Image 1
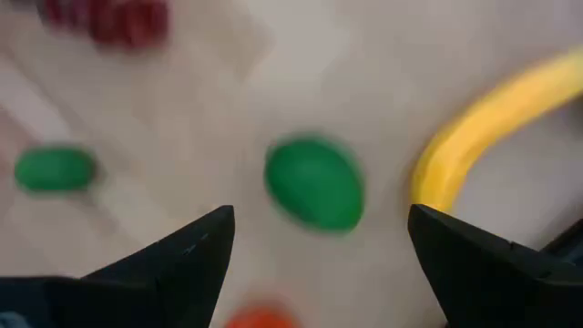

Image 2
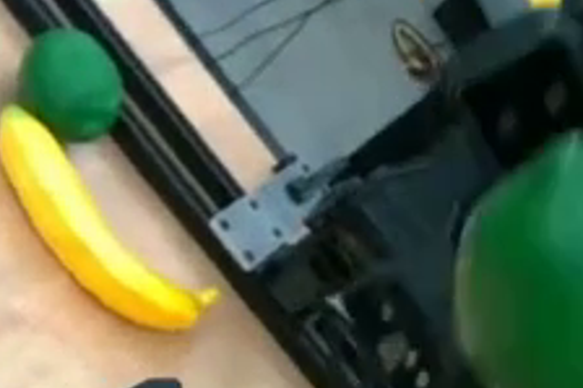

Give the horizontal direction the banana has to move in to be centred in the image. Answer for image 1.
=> left
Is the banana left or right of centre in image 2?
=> left
